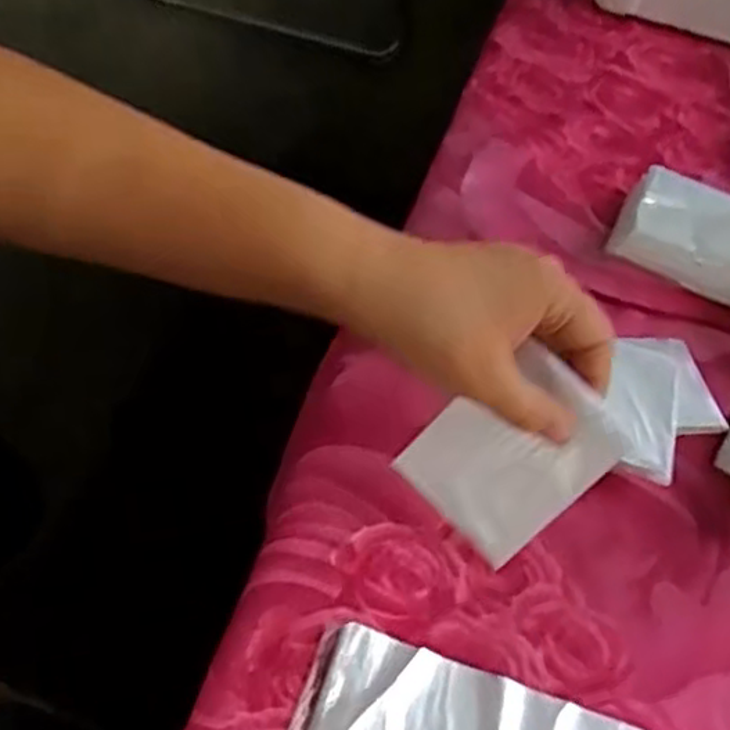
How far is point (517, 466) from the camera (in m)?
0.37
